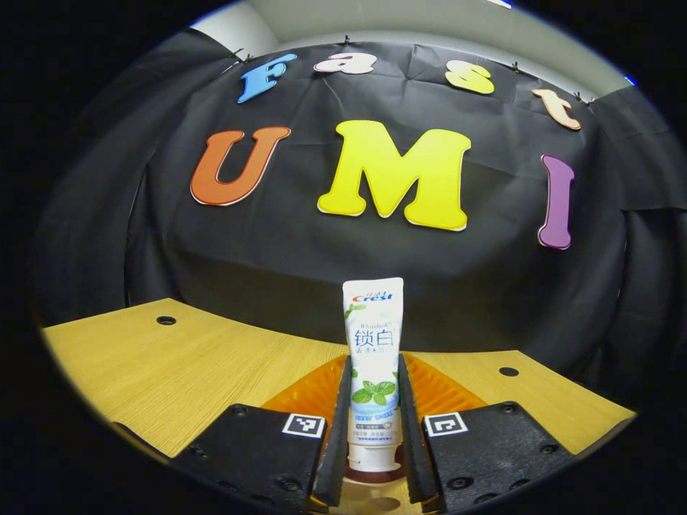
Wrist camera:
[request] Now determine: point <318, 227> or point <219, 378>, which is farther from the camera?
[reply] That would be point <318, 227>.
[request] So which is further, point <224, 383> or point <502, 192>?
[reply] Farther: point <502, 192>
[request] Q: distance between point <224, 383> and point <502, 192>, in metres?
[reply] Estimated: 0.762 metres.
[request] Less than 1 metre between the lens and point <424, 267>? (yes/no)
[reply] yes
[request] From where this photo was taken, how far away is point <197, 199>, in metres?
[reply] 0.531 metres or so.
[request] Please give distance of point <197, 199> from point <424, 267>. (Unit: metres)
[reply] Looks like 0.636 metres.
